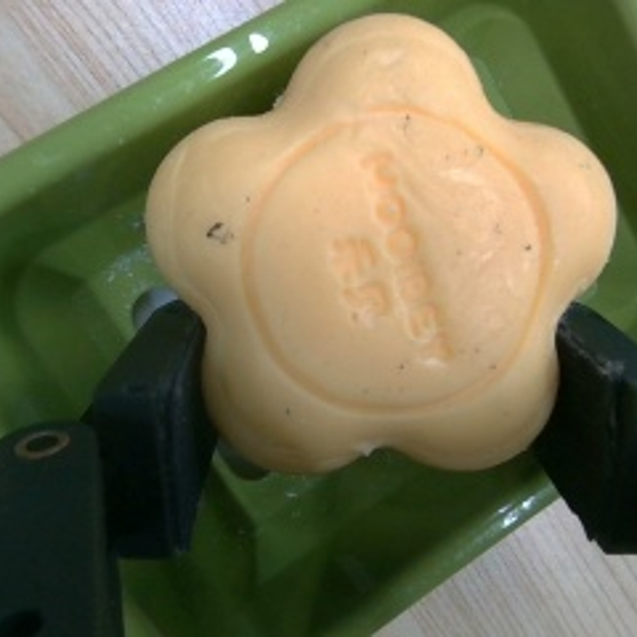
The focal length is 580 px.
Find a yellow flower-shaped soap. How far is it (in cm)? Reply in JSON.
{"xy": [380, 221], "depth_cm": 5.8}
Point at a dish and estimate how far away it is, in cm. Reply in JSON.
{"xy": [319, 553], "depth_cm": 10.8}
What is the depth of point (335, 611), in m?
0.091
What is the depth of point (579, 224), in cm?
6.1
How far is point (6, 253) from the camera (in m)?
0.087
